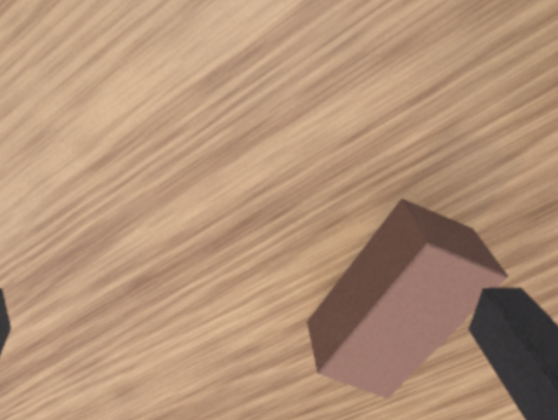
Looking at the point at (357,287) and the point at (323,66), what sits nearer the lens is the point at (323,66).
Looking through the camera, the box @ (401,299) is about 8.8 in away.
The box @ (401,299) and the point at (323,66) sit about 3.9 in from each other.
